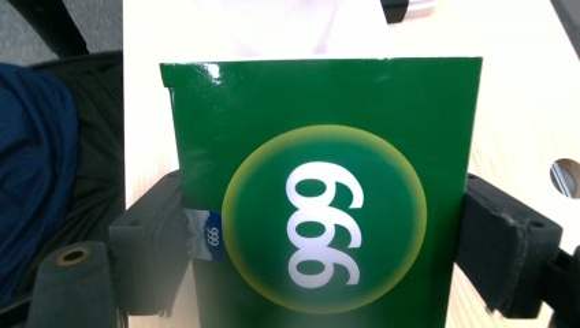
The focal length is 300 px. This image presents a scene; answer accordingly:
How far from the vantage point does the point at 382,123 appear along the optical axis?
7.1 cm

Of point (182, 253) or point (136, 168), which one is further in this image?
point (136, 168)

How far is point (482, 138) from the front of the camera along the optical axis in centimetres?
36.0

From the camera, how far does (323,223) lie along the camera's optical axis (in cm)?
7.7

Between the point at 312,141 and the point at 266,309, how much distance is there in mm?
50

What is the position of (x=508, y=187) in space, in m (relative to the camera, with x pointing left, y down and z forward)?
(-0.255, 0.028, 0.344)

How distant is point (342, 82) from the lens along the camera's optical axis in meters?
0.068

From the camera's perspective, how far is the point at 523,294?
0.211 ft

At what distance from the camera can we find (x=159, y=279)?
0.069 metres

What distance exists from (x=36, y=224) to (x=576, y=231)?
0.625 meters

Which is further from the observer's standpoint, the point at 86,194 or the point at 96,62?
the point at 96,62

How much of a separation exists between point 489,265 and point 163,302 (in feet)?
0.257

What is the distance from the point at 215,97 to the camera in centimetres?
7.1

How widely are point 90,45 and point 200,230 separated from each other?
1.371 m

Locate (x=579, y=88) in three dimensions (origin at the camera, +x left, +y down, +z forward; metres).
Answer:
(-0.375, -0.098, 0.383)

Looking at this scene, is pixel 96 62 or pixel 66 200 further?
pixel 96 62

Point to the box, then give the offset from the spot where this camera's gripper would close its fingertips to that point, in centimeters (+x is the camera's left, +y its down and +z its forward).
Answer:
(322,198), offset (0.1, 0.2, -3.7)

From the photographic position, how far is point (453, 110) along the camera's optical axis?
7.0 cm
